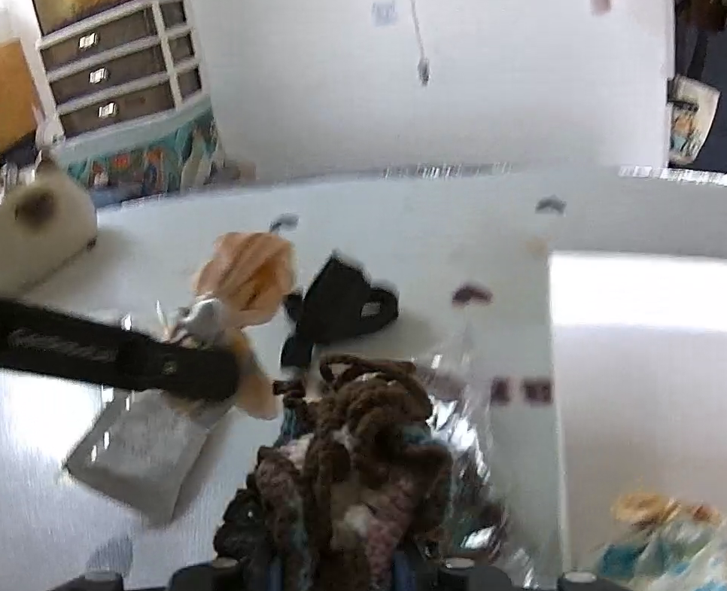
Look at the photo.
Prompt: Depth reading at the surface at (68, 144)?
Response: About 119.8 centimeters.

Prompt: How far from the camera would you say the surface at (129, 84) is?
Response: About 115.3 centimeters.

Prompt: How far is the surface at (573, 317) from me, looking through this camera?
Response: The surface at (573, 317) sits about 34.7 centimeters away.

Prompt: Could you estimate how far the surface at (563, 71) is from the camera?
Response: It's roughly 121.4 centimeters from the lens.

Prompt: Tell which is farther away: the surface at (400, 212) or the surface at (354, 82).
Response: It's the surface at (354, 82).

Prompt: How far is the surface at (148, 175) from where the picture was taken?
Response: The camera is 117.2 centimeters from the surface at (148, 175).

